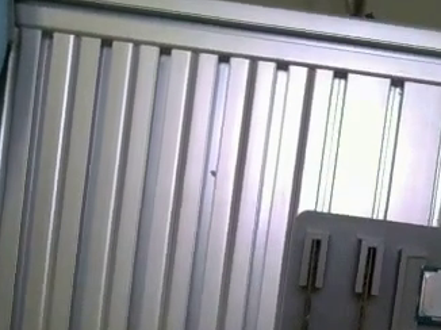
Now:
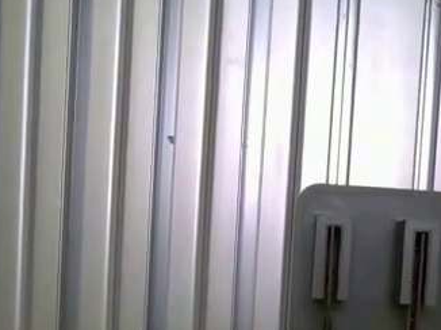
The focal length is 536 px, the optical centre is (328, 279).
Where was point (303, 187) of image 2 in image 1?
[299, 211]
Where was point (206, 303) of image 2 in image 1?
[229, 284]
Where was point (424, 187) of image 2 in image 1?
[380, 216]
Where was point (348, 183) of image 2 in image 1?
[329, 210]
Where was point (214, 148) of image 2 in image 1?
[242, 181]
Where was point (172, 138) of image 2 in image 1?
[214, 172]
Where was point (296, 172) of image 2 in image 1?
[295, 201]
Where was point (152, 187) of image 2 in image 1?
[199, 205]
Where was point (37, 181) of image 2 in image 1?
[123, 196]
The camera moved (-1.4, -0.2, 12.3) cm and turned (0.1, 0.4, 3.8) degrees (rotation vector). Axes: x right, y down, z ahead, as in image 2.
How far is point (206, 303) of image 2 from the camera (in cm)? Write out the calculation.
In image 1: (229, 284)
Lens distortion: small
With the camera's turn undone = (229, 284) rotated by (-0.1, -0.4, -3.8) degrees = (226, 292)
Disparity in x = 226 − 206 = 20 px
Pixels from centre = 226 − 328 = -102 px
Depth = (focal length × move right − pixels from centre × move ahead) / disparity = (536 × (-1.4) − (-102) × 12.3) / 20 = (-750.4 − (-1254.6)) / 20 = 504.2 / 20 = 25.2 cm
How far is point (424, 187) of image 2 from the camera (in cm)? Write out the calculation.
In image 1: (380, 216)
Lens distortion: small
With the camera's turn undone = (380, 216) rotated by (-0.1, -0.4, -3.8) degrees = (372, 214)
Disparity in x = 372 − 424 = -52 px
Pixels from centre = 372 − 328 = 44 px
Depth = (focal length × move right − pixels from centre × move ahead) / disparity = (536 × (-1.4) − 44 × 12.3) / (-52) = (-750.4 − 541.2) / (-52) = -1291.6 / (-52) = 24.8 cm
